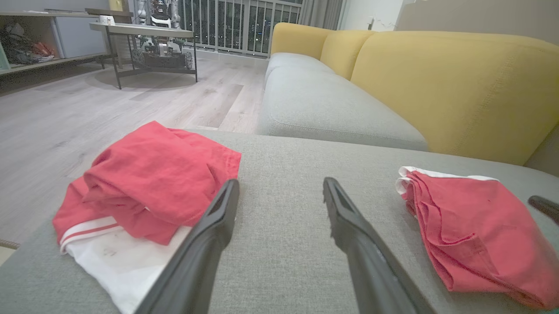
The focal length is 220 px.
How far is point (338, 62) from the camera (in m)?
1.756
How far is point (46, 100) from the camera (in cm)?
129.4
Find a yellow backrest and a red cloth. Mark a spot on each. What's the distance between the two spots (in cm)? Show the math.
Yellow backrest: at (468, 84), depth ≈ 59.7 cm
Red cloth: at (150, 184), depth ≈ 19.4 cm
Difference in the image plane ≈ 70.5 cm
Depth difference = 59.7 - 19.4 = 40.3 cm
Straight-line distance = √(difference in the image plane² + depth difference²) = √(70.5² + 40.3²) = 81.2 cm
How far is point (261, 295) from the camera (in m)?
0.182
